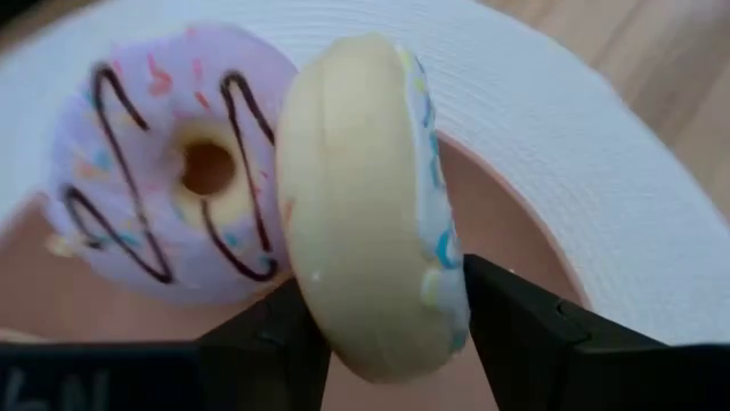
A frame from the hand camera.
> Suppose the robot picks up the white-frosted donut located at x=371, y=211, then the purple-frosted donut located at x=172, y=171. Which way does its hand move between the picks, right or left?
left
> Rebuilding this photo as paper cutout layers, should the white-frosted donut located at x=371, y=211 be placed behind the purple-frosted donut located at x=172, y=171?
no
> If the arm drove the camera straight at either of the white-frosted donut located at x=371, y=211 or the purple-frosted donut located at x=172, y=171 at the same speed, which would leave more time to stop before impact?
the purple-frosted donut
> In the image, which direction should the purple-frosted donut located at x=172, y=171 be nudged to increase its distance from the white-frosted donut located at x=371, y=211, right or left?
left
